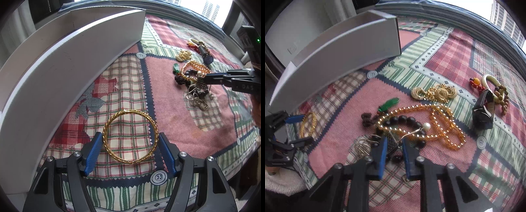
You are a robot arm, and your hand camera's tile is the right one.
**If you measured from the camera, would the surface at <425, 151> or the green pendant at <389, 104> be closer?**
the surface at <425, 151>

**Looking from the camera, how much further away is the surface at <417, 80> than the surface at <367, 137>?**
2.8 centimeters

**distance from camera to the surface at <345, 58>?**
17.5 centimeters

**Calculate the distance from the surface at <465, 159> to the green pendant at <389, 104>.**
15.1 centimeters

